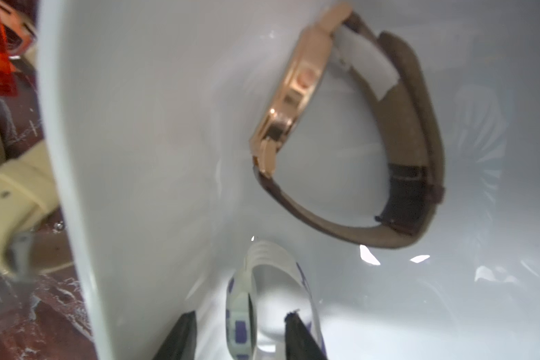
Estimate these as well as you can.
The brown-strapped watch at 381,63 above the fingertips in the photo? Yes
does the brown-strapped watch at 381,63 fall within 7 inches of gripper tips Yes
